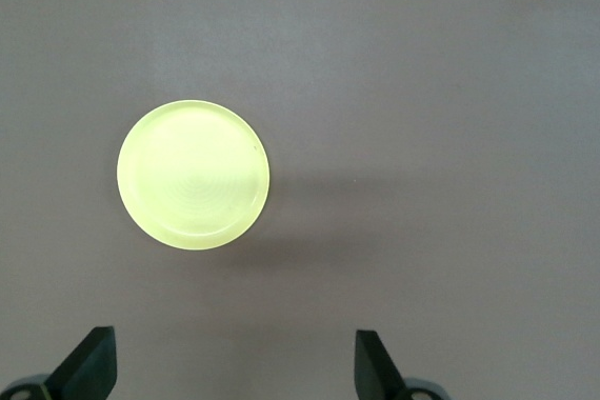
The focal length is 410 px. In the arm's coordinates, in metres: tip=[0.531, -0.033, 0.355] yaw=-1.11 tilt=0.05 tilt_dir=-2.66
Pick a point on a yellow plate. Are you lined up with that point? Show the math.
Yellow plate: at (194, 173)
Going straight down, the gripper lands at: (253, 189)
Error right in the picture ≈ -0.074 m
Error up in the picture ≈ 0.022 m
Picture right, in the arm's axes = (cos(yaw), sin(yaw)) = (cos(-1.11), sin(-1.11)) = (0.445, -0.896)
Picture up, in the arm's axes = (-sin(yaw), cos(yaw)) = (0.896, 0.445)
Move = error right × picture right + error up × picture up = -0.074 × (0.445, -0.896) + 0.022 × (0.896, 0.445) = (-0.013, 0.076) m
Goal = tip + move = (0.531, -0.033) + (-0.013, 0.076) = (0.518, 0.043) m
Distance to move = √((-0.013)² + 0.076²) = 0.077 m
Lined up (within 0.02 m)? 0.077 ≥ 0.02, so no
